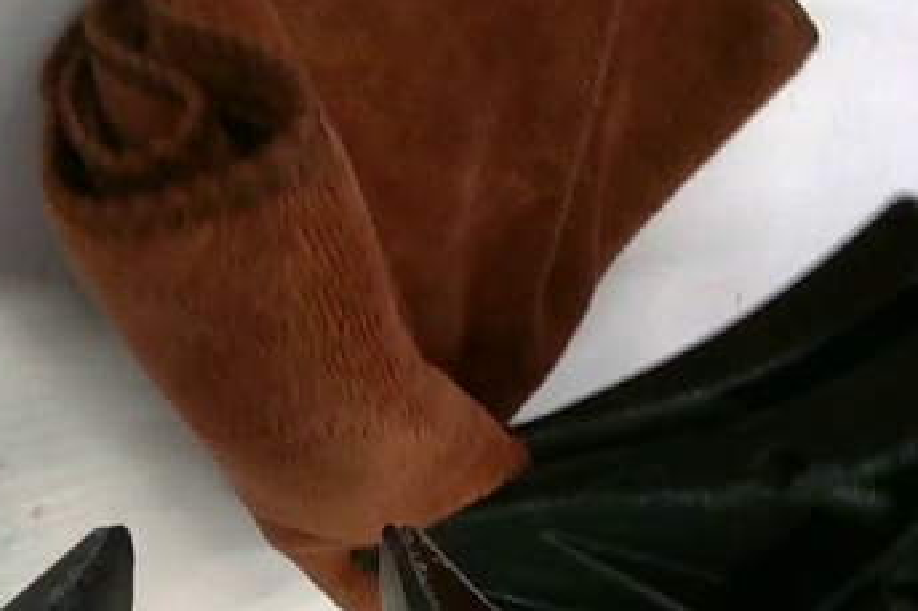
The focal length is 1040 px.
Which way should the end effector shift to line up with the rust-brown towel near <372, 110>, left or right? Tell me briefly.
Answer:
The rust-brown towel near <372, 110> is positioned to the gripper's right.
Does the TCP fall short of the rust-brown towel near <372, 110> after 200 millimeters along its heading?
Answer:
No
